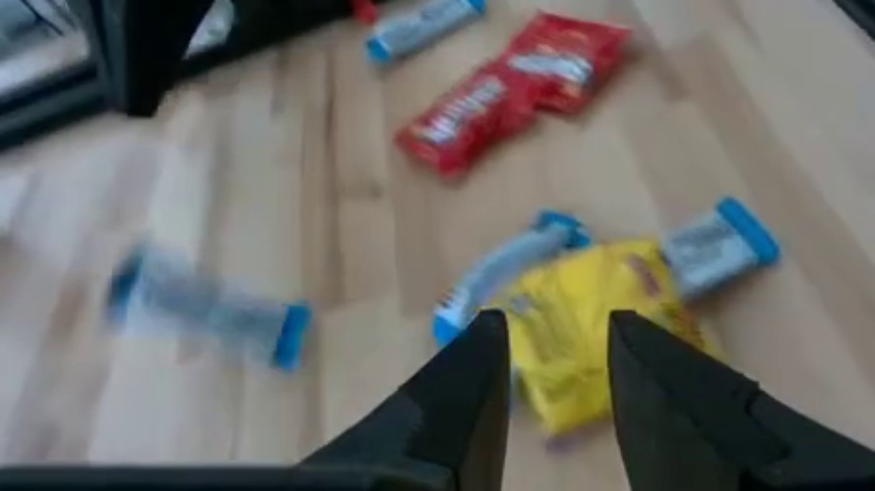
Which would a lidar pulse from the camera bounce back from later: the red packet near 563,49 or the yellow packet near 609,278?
The red packet
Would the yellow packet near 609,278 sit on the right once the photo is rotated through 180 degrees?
No
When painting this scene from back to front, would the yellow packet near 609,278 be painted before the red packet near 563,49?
No
